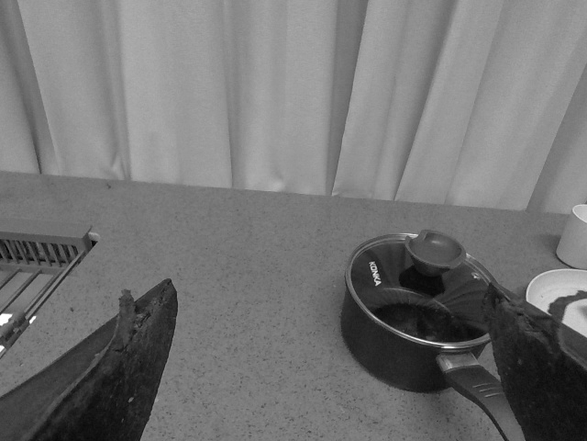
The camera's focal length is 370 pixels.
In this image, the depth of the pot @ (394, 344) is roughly 13.8in.
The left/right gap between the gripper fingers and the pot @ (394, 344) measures 3.5in to the right.
